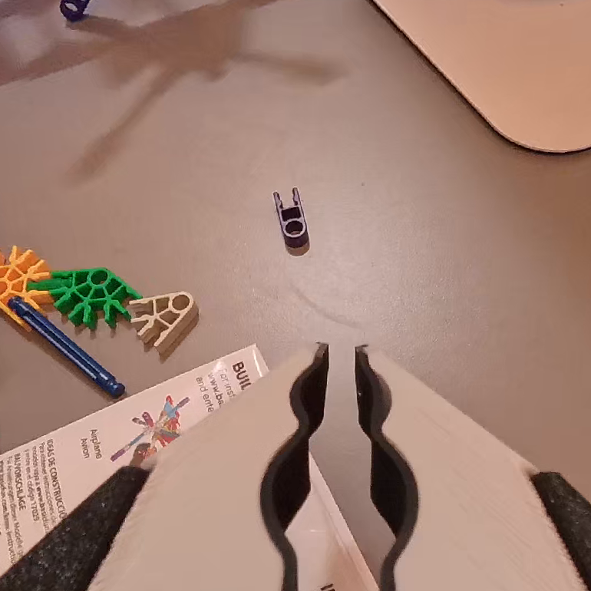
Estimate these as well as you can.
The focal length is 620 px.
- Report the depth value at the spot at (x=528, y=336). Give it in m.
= 0.211
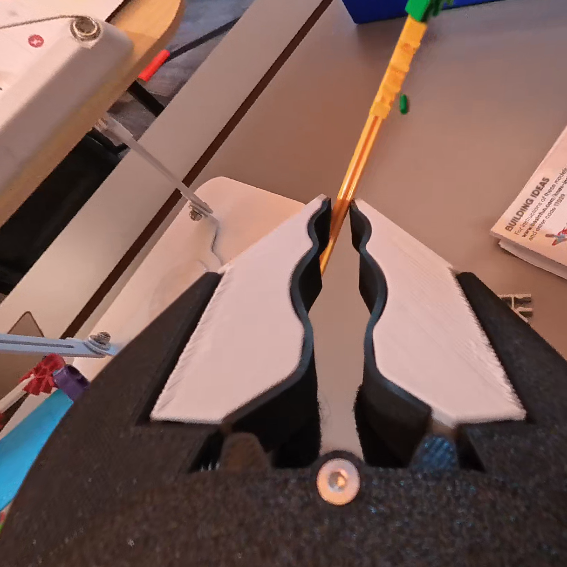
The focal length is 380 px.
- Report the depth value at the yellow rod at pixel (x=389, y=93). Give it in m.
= 0.112
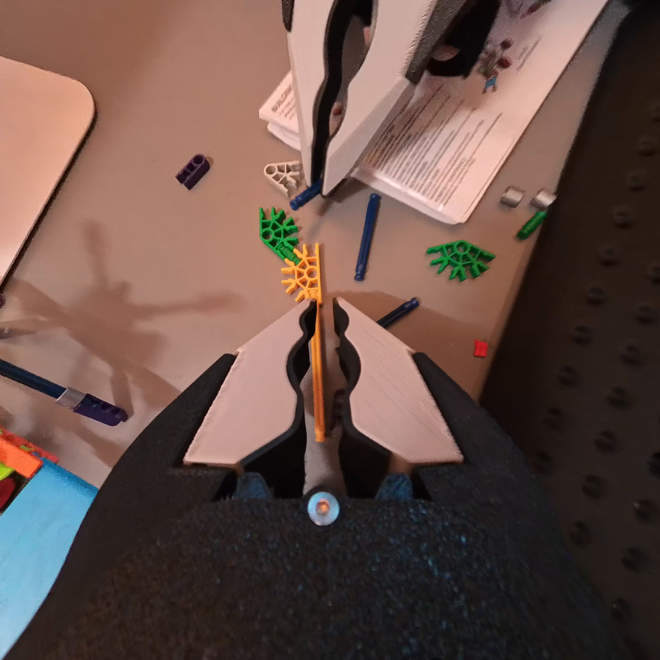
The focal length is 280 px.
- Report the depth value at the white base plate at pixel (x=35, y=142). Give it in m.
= 0.198
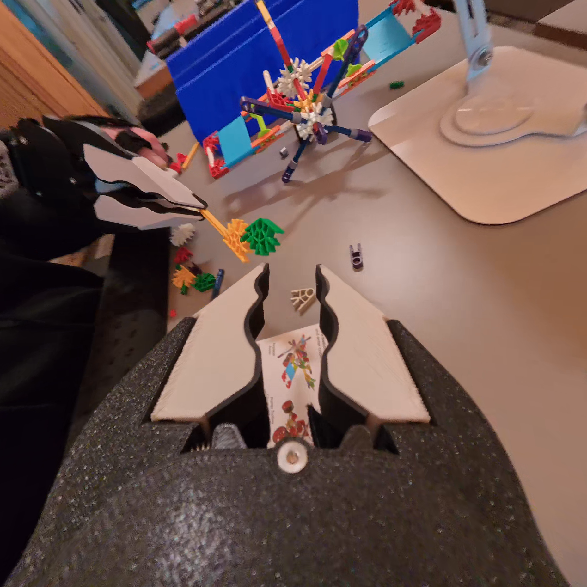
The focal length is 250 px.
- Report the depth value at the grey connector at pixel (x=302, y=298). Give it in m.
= 0.232
